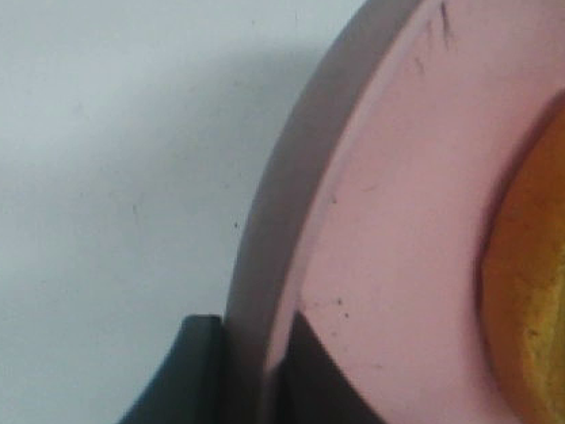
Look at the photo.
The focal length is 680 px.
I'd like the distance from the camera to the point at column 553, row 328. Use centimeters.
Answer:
around 16 cm
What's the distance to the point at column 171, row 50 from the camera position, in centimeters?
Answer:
around 28 cm
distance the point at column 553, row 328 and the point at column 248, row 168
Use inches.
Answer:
around 7 in
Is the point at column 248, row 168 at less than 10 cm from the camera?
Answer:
no
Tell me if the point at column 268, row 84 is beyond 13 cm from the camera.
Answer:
yes
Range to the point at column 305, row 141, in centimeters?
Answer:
around 11 cm
